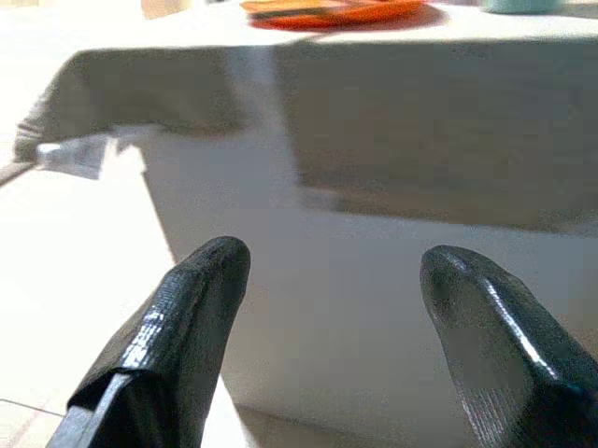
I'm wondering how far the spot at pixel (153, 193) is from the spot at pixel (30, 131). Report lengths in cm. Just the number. 15.7
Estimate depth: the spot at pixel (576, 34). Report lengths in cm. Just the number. 29.3
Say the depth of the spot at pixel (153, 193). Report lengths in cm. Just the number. 53.1
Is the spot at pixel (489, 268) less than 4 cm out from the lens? no
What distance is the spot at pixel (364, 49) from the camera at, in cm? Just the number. 33.4
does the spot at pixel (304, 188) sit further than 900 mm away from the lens no
